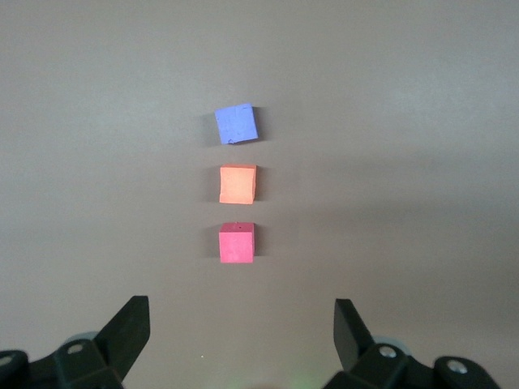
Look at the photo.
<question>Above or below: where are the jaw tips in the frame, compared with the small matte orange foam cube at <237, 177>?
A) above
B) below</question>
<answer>B</answer>
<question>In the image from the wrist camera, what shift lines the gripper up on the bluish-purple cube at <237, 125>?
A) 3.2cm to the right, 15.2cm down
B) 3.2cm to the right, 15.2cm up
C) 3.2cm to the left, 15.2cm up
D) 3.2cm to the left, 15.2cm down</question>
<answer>C</answer>
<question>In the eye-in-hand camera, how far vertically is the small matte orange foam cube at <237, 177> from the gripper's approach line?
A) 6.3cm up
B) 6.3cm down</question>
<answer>A</answer>
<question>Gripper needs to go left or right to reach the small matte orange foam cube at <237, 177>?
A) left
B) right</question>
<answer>A</answer>
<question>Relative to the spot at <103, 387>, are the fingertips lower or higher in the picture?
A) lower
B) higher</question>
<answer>B</answer>
